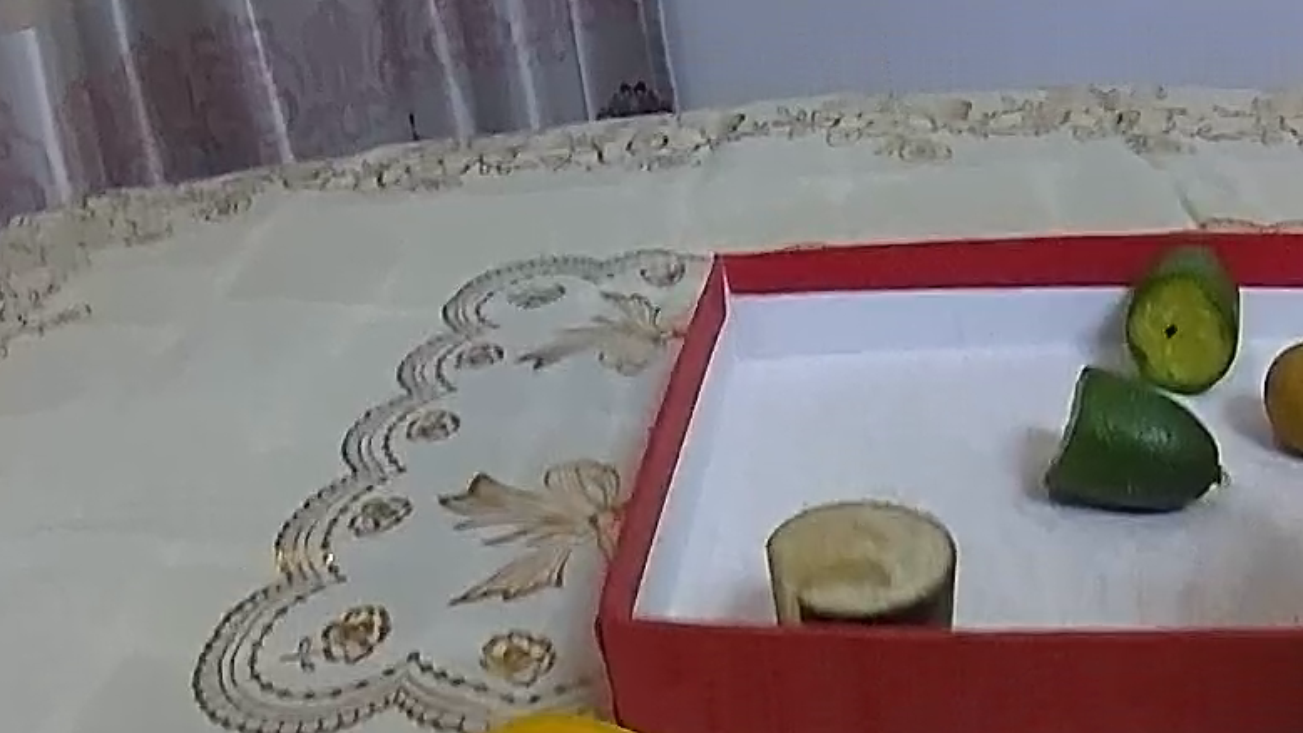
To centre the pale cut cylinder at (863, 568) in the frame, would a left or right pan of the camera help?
Right.
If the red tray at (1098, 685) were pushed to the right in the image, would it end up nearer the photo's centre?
No.
